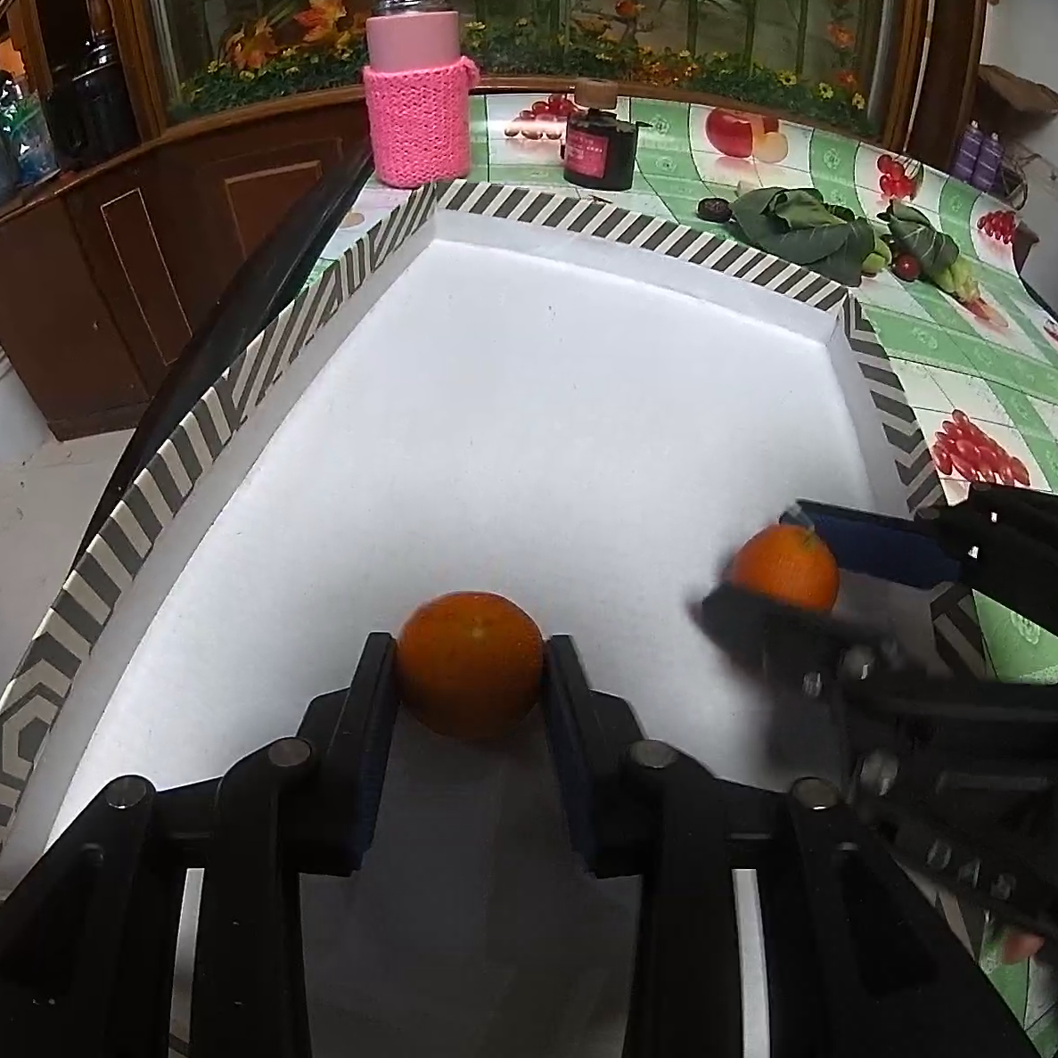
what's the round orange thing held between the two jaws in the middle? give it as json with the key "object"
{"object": "orange citrus fruit"}
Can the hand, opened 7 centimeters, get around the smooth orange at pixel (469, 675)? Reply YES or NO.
YES
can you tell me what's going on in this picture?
two black grippers are each holding a small orange citrus fruit over a shallow white tray with a striped rim, on a table with a fruit-print cloth.
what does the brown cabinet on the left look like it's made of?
dark brown wood
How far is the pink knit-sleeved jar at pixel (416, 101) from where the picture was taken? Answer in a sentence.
The pink knit-sleeved jar at pixel (416, 101) sits 30.4 centimeters from the camera.
